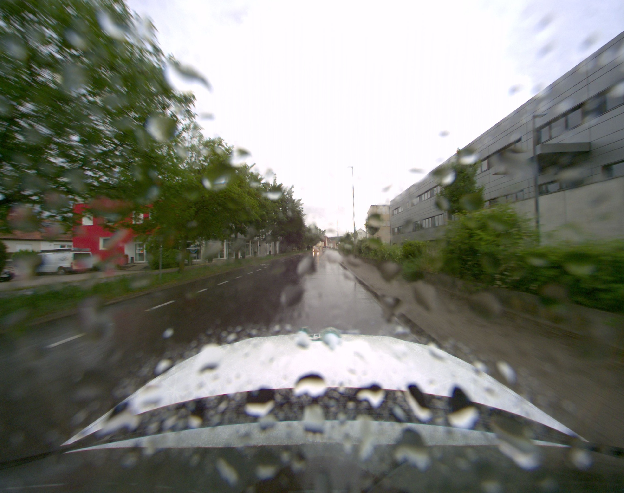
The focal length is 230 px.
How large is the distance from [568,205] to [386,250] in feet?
30.5

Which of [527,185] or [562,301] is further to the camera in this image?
[527,185]

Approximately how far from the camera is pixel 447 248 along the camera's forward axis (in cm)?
644

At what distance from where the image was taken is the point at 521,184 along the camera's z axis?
711 inches

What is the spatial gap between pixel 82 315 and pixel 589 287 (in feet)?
32.2

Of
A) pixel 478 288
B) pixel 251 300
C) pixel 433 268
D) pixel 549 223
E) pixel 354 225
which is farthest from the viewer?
pixel 354 225

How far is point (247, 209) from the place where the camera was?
14.5 m

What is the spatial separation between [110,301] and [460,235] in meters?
9.38

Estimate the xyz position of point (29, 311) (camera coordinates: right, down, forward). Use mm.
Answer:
(-6060, 1382, 4929)

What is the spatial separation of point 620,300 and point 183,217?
13.2 meters

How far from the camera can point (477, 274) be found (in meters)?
5.63

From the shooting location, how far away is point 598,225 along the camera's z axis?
10.6 m

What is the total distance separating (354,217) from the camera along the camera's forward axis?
25589 millimetres

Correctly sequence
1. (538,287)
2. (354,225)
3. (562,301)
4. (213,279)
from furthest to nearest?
1. (354,225)
2. (213,279)
3. (538,287)
4. (562,301)

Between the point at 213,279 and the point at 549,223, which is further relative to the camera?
the point at 549,223

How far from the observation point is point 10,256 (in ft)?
29.7

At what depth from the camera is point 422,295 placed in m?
6.48

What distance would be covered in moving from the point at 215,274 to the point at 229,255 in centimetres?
1867

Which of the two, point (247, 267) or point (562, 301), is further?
point (247, 267)

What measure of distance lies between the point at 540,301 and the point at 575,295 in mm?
608

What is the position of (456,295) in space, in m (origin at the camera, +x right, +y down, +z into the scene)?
(3.75, 1.32, 6.28)

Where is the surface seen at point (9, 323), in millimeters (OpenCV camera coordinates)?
(-5879, 1472, 4465)

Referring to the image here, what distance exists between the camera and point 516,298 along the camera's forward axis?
14.7 feet
